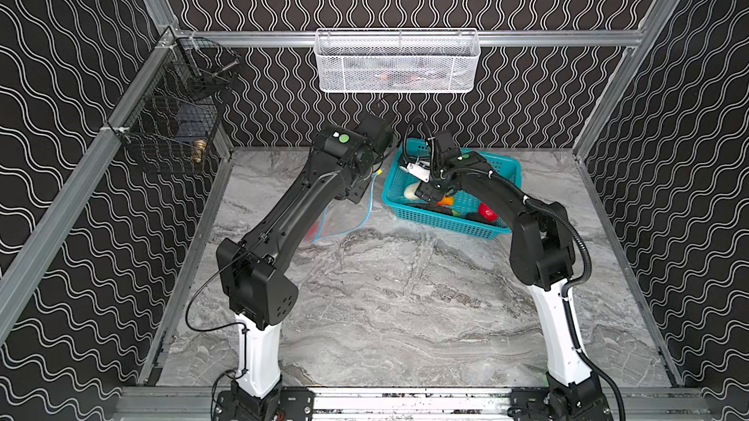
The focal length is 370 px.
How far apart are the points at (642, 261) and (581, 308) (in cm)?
22.9
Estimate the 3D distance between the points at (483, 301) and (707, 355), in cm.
45.4
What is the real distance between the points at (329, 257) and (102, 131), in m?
0.56
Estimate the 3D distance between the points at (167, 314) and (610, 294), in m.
1.11
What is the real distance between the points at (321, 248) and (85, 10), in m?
0.69
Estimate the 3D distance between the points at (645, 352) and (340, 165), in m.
0.82
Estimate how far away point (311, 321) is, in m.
0.88
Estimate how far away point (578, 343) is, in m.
0.65
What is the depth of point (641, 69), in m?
0.98
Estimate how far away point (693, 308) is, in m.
0.80
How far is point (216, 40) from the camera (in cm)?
94.1
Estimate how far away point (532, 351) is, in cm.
83.5
